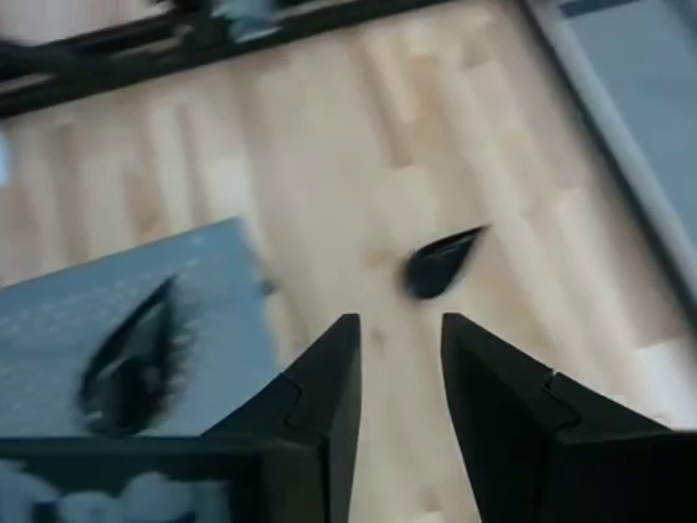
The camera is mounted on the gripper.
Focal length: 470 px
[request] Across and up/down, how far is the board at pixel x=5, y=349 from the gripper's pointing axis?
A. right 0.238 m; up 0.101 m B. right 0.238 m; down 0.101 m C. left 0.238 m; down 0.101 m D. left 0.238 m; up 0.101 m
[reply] C
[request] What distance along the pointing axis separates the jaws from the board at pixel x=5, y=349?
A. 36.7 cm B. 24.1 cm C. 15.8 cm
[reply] C
